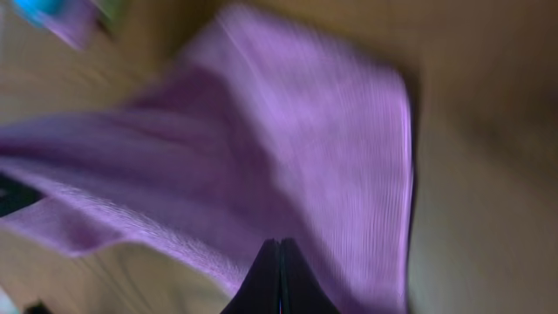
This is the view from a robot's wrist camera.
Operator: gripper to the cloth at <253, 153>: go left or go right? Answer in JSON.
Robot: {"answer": "left"}
